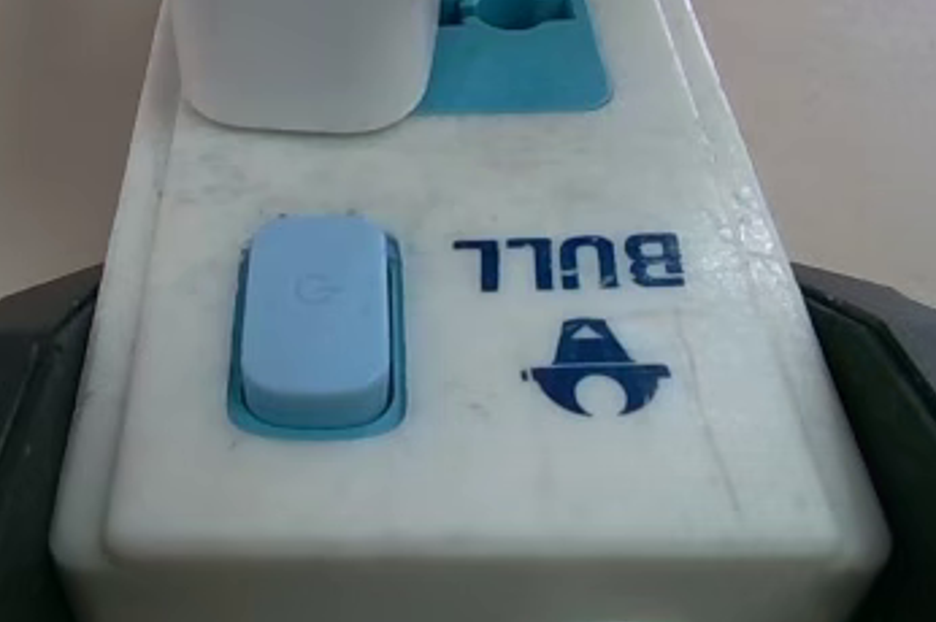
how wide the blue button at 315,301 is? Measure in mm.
11 millimeters
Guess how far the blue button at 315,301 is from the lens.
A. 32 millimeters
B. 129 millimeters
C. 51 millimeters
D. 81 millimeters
D
